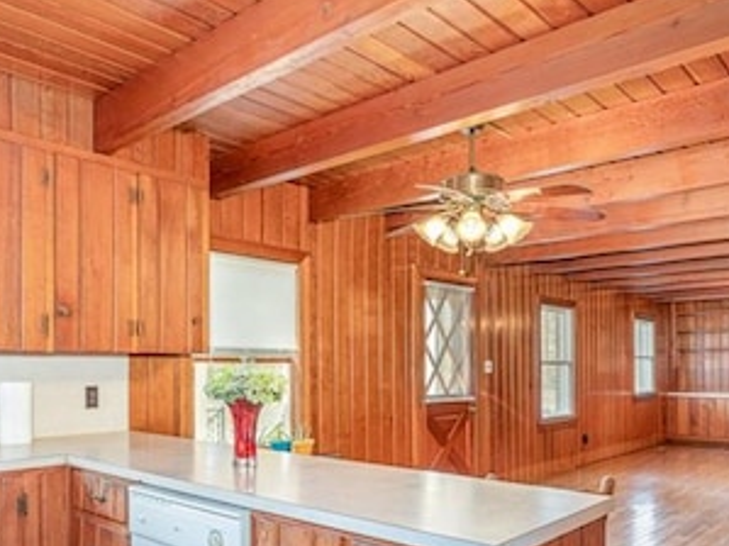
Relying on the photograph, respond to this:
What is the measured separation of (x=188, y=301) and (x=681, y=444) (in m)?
10.1

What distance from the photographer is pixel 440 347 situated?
20.6ft

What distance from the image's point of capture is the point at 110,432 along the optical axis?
11.2 feet

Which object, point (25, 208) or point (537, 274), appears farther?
point (537, 274)

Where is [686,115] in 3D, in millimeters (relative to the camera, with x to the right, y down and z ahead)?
(1510, -711, 3410)

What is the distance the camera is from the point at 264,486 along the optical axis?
200 cm

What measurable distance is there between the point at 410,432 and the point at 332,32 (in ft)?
13.2

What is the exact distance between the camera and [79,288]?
310cm

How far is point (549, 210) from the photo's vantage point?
4619 millimetres

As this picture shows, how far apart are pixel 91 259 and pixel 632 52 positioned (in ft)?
8.09

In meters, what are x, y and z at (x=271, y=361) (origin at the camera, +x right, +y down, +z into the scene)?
(-0.67, 0.64, 4.53)

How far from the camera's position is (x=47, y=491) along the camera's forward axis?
2605mm

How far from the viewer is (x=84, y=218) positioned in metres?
3.16

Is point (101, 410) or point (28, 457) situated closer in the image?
point (28, 457)

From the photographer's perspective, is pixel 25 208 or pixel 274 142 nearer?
pixel 25 208

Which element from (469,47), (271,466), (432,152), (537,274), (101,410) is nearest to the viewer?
(271,466)

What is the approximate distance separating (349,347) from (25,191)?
276 cm

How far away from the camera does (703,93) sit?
336 cm

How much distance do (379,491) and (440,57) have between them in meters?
1.89

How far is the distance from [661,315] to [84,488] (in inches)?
419

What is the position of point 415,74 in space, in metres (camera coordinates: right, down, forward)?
(0.21, -0.86, 3.15)

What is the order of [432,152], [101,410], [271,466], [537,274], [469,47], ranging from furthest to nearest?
1. [537,274]
2. [432,152]
3. [101,410]
4. [469,47]
5. [271,466]

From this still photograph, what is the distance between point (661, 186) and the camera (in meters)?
4.37
